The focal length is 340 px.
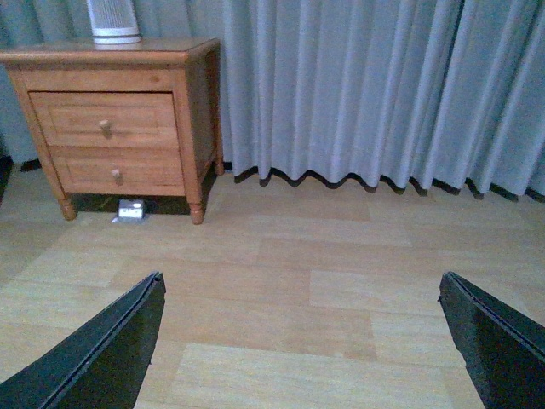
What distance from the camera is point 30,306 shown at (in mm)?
777

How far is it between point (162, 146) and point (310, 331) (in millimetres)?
592

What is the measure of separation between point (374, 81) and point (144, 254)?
0.837 metres

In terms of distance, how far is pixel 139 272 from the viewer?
2.910 feet

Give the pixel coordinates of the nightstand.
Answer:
(111, 53)

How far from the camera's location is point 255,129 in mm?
1116

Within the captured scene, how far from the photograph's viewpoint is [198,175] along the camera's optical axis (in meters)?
0.960

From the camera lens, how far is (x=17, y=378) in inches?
2.47

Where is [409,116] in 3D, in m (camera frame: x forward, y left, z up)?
(1.043, -0.421, 0.285)

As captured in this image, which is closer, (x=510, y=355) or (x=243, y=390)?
(x=510, y=355)

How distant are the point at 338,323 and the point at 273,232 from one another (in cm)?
37.8

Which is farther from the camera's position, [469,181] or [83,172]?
[469,181]

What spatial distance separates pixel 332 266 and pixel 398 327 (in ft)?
0.773

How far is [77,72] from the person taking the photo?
0.814 m

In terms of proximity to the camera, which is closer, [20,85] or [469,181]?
[20,85]

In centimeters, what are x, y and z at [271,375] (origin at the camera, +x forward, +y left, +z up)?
(64.9, 0.3, -32.1)

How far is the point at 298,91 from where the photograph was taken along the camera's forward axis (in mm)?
1019

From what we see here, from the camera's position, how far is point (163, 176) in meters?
0.936
